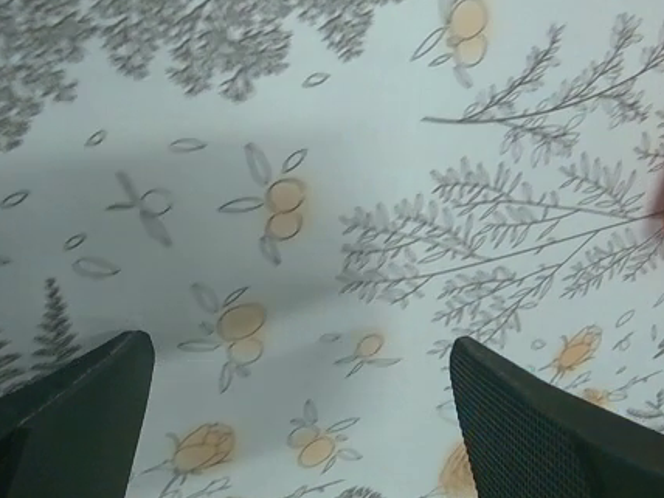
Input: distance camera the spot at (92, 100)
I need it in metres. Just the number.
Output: 0.122
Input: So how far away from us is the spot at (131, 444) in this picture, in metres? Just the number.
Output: 0.132
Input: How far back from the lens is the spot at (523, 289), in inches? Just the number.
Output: 7.9
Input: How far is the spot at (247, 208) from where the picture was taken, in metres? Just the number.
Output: 0.147
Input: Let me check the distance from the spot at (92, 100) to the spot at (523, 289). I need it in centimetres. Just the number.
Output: 14.2
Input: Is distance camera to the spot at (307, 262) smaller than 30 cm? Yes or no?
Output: Yes.
